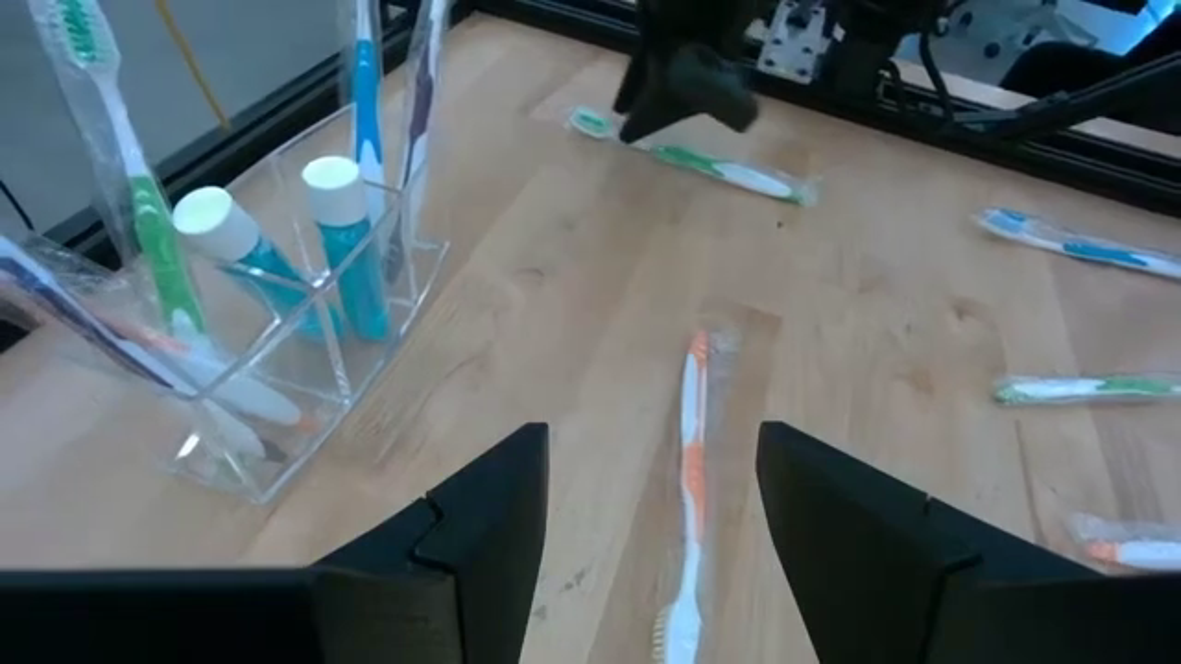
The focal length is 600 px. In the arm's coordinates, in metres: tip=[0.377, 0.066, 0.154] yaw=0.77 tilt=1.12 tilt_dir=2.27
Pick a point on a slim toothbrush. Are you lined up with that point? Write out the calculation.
Slim toothbrush: at (83, 30)
Where the gripper would land if it went straight down: below the picture
Error right in the picture ~ -0.190 m
Error up in the picture ~ 0.156 m
Picture right, in the arm's axes = (cos(yaw), sin(yaw)) = (cos(0.77), sin(0.77)) = (0.718, 0.696)
Picture up, in the arm's axes = (-sin(yaw), cos(yaw)) = (-0.696, 0.718)
Move = error right * picture right + error up * picture up = -0.190 * (0.718, 0.696) + 0.156 * (-0.696, 0.718) = (-0.245, -0.020) m
Target = tip + move = (0.377, 0.066) + (-0.245, -0.020) = (0.132, 0.046) m
Length of the move = sqrt((-0.245)**2 + (-0.020)**2) = 0.246 m
Lined up (within 0.02 m)? 0.246 >= 0.02, so no
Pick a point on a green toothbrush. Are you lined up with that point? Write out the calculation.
Green toothbrush: at (1130, 386)
Where the gripper would land if it went straight down: below the picture
Error right in the picture ~ 0.335 m
Error up in the picture ~ 0.166 m
Picture right, in the arm's axes = (cos(yaw), sin(yaw)) = (cos(0.77), sin(0.77)) = (0.718, 0.696)
Picture up, in the arm's axes = (-sin(yaw), cos(yaw)) = (-0.696, 0.718)
Move = error right * picture right + error up * picture up = 0.335 * (0.718, 0.696) + 0.166 * (-0.696, 0.718) = (0.125, 0.352) m
Target = tip + move = (0.377, 0.066) + (0.125, 0.352) = (0.502, 0.418) m
Length of the move = sqrt(0.125**2 + 0.352**2) = 0.374 m
Lined up (within 0.02 m)? 0.374 >= 0.02, so no
